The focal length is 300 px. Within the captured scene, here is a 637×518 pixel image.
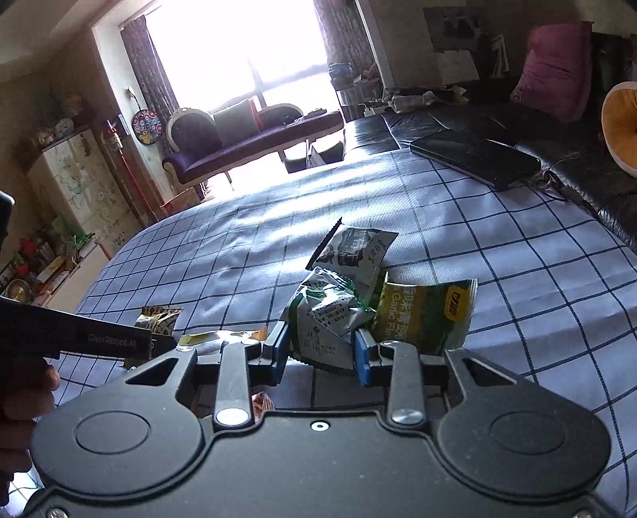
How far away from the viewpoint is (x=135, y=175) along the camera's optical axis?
2241 millimetres

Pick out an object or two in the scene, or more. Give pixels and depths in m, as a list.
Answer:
- green garlic-flavour packet (426, 319): 0.164 m
- crumpled white-and-green snack packet (327, 319): 0.137 m

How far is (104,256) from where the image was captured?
194.3cm

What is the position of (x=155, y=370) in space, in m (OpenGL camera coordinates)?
(-0.048, -0.031, -0.071)

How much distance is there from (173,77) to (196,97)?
35.8 cm

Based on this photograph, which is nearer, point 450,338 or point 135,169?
point 450,338

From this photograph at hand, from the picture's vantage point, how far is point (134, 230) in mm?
2458

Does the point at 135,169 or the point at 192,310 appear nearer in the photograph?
the point at 192,310

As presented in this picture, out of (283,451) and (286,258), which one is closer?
(283,451)

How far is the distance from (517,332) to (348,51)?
2.611 meters

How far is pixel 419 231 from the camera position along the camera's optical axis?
25.8 centimetres

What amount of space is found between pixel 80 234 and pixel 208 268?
243.8 centimetres

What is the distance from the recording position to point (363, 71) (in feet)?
6.791

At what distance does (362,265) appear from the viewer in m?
0.222

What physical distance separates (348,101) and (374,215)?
89.02 inches

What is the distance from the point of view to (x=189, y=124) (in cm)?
250.1

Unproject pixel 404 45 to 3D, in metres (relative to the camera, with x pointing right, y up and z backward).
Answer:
(0.562, 1.470, -1.585)

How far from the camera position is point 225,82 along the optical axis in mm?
2526
